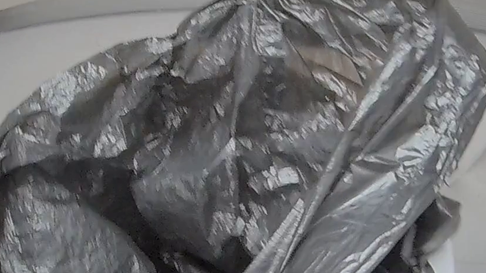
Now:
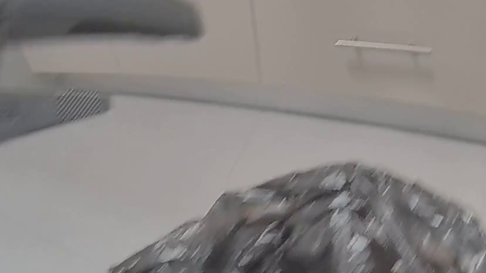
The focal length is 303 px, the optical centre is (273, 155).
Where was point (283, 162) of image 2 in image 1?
hidden
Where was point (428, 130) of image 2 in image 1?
hidden
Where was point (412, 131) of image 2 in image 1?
hidden
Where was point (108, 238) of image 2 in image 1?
hidden
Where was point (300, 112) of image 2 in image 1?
out of view
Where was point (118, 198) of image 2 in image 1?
hidden
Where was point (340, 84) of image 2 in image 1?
out of view
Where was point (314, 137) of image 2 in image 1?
hidden
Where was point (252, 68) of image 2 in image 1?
out of view
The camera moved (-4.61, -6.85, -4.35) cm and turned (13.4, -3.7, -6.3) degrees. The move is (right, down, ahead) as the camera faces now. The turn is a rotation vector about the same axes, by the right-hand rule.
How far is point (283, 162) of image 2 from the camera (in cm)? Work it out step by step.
Match in image 1: hidden, so can't triangulate
Depth ≈ 60.3 cm
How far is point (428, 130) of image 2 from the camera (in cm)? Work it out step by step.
Match in image 1: hidden, so can't triangulate
Depth ≈ 62.2 cm
